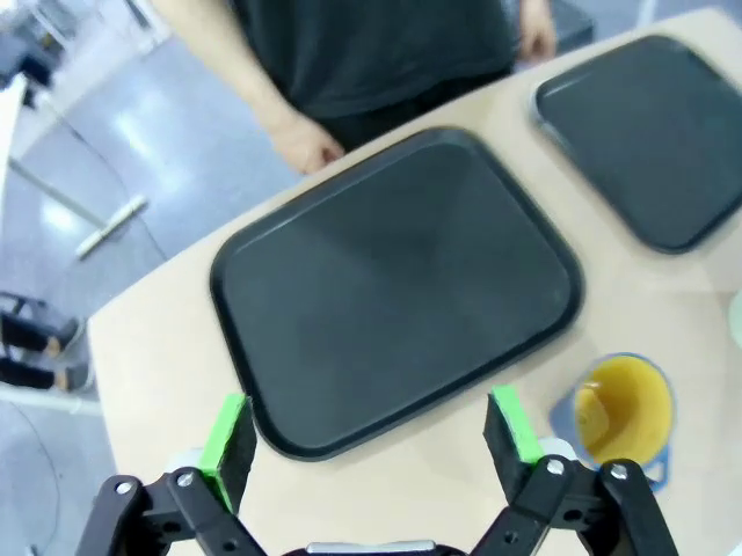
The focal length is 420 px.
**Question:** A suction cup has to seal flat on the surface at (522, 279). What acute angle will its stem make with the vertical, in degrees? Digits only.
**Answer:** 1

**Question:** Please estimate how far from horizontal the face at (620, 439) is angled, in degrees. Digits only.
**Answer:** 85

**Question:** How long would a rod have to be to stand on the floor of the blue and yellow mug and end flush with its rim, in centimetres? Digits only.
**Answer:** 11

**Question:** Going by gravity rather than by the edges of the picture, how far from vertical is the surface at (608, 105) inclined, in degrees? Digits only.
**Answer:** 90

